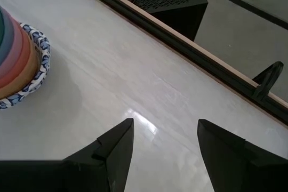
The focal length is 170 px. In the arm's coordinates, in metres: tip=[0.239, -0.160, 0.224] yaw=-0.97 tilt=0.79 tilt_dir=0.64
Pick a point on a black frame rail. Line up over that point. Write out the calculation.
Black frame rail: at (200, 58)
Where the gripper would land: (159, 159)
Error right in the picture ≈ 0.093 m
Error up in the picture ≈ 0.205 m
Picture right, in the arm's axes = (cos(yaw), sin(yaw)) = (cos(-0.97), sin(-0.97)) = (0.565, -0.825)
Picture up, in the arm's axes = (-sin(yaw), cos(yaw)) = (0.825, 0.565)
Move = error right · picture right + error up · picture up = 0.093 · (0.565, -0.825) + 0.205 · (0.825, 0.565) = (0.222, 0.039) m
Goal = tip + move = (0.239, -0.160) + (0.222, 0.039) = (0.461, -0.121) m
Distance to move = √(0.222² + 0.039²) = 0.225 m
Lined up to begin with (within 0.02 m)? 0.225 ≥ 0.02, so no
